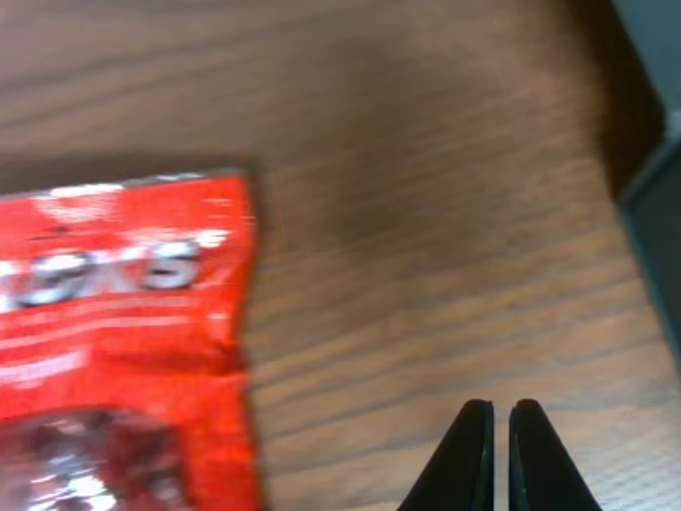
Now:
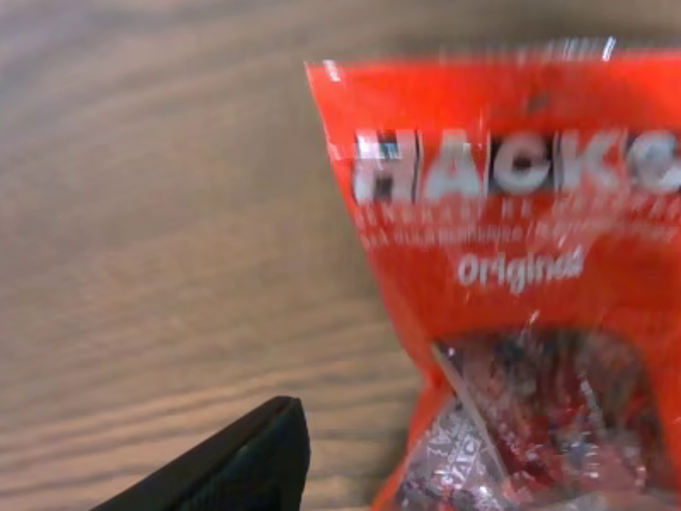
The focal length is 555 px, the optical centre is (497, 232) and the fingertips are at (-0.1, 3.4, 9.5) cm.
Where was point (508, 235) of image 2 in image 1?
[27, 342]
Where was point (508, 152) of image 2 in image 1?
[37, 274]
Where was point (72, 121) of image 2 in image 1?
out of view
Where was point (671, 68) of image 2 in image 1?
[174, 196]
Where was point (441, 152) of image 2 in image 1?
out of view
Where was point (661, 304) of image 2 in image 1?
[178, 375]
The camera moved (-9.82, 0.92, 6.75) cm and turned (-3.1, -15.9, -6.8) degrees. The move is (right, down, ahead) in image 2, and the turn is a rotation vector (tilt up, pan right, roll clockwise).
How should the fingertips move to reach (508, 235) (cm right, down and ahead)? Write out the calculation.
Match in image 1: (27, 342)
Lens distortion: small
Corrected for the turn = (27, 342) rotated by (3.1, 15.9, 6.8) degrees = (241, 257)
Disparity in x = 241 - 508 = -267 px
Pixels from centre = 241 - 497 = -256 px
Depth = (focal length * move right - pixels from centre * move ahead) / disparity = (555 * (-9.82) - (-256) * 6.75) / (-267) = (-5450.1 - (-1728)) / (-267) = -3722.1 / (-267) = 13.9 cm
Right of the camera = (x - centre x) * depth / focal length = (508 - 497) * 13.9 / 555 = 0.3 cm
Down from the camera = (y - centre y) * depth / focal length = (235 - 232) * 13.9 / 555 = 0.1 cm
Offset = (right, down, depth) - fingertips = (0.3, 0.1, 13.9) - (-0.1, 3.4, 9.5) = (0.4, -3.3, 4.4) cm
Would closing now pinch that exact spot? no
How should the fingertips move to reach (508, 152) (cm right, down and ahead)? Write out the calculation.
Match in image 1: (37, 274)
Lens distortion: small
Corrected for the turn = (37, 274) rotated by (3.1, 15.9, 6.8) degrees = (253, 202)
Disparity in x = 253 - 508 = -255 px
Pixels from centre = 253 - 497 = -244 px
Depth = (focal length * move right - pixels from centre * move ahead) / disparity = (555 * (-9.82) - (-244) * 6.75) / (-255) = (-5450.1 - (-1647)) / (-255) = -3803.1 / (-255) = 14.9 cm
Right of the camera = (x - centre x) * depth / focal length = (508 - 497) * 14.9 / 555 = 0.3 cm
Down from the camera = (y - centre y) * depth / focal length = (152 - 232) * 14.9 / 555 = -2.1 cm
Offset = (right, down, depth) - fingertips = (0.3, -2.1, 14.9) - (-0.1, 3.4, 9.5) = (0.4, -5.5, 5.4) cm
Would closing now pinch that exact spot? no
